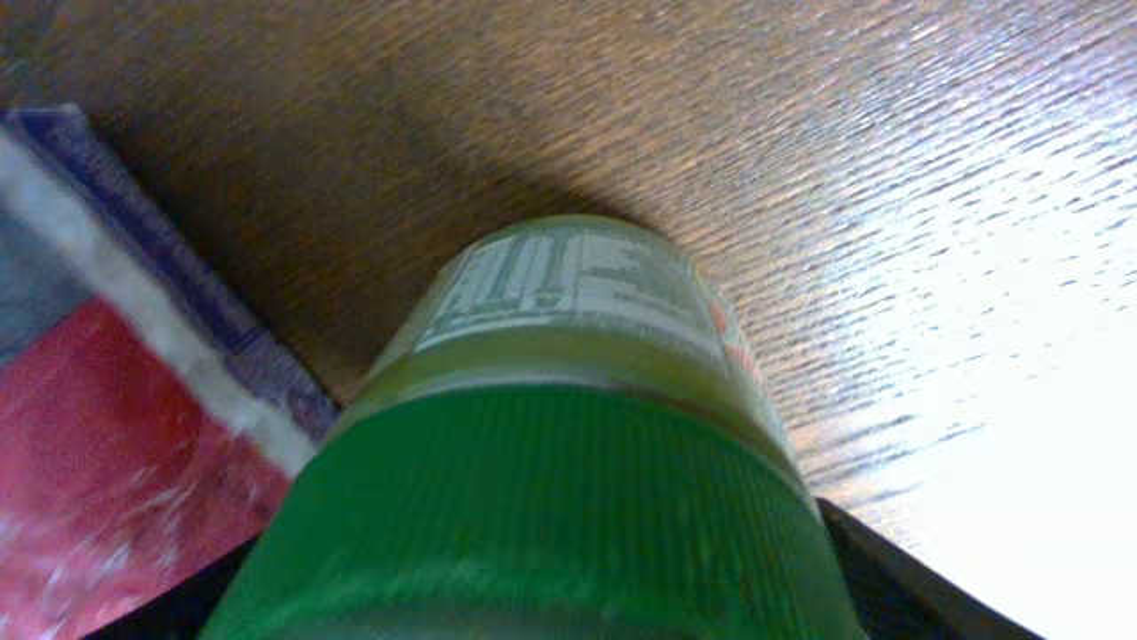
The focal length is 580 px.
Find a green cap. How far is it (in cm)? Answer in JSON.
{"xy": [516, 512], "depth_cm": 5.0}
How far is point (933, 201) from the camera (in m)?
0.106
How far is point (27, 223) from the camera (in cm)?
8.5
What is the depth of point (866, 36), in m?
0.095
